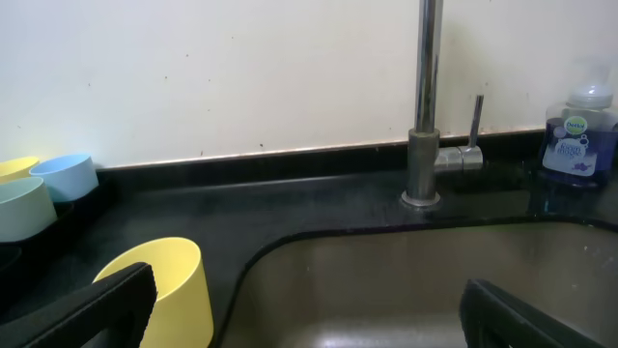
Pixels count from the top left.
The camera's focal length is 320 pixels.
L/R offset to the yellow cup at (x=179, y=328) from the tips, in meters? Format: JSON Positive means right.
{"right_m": -0.091}

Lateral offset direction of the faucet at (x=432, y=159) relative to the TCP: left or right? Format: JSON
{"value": "right"}

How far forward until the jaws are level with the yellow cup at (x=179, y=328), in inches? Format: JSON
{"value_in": 2.8}

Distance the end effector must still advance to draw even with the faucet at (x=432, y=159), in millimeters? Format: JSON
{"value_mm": 280}

